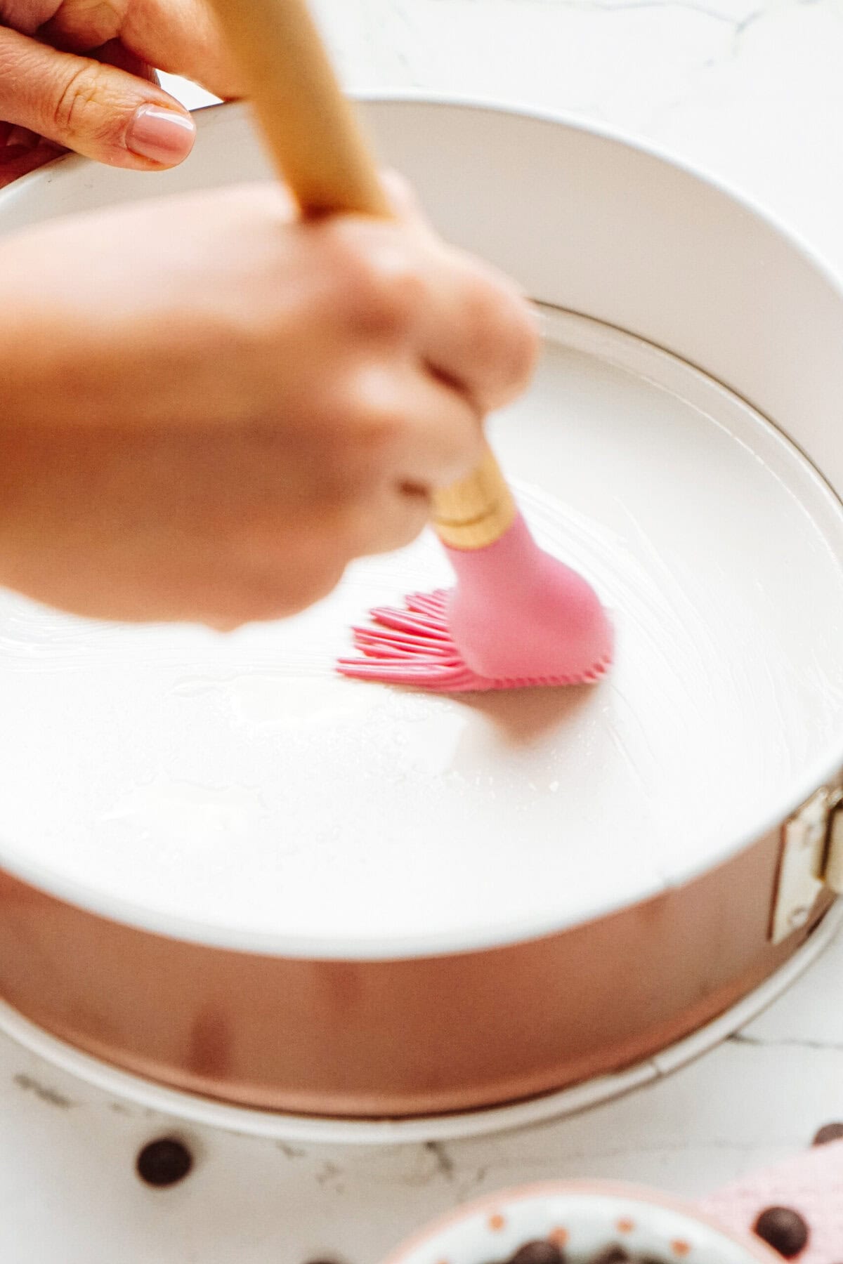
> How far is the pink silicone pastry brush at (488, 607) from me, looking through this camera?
0.446m
